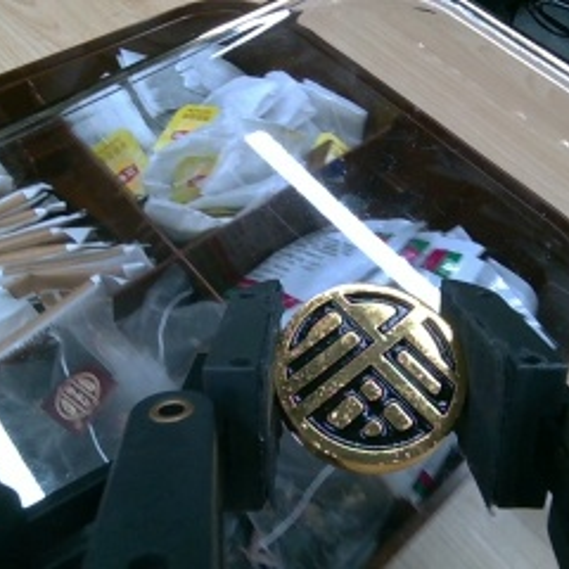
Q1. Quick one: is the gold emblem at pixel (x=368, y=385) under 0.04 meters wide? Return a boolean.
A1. true

